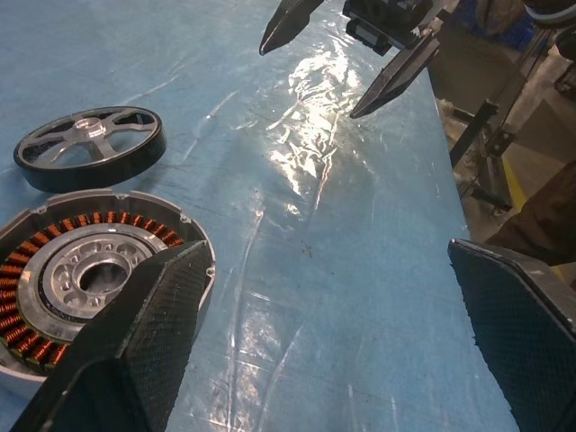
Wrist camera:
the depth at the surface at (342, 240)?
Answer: 0.239 meters
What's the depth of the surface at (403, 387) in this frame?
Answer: 0.176 meters
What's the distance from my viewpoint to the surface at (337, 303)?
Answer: 0.202 meters
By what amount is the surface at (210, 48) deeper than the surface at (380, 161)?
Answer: 0.079 meters
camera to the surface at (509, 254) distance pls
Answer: 0.081 meters
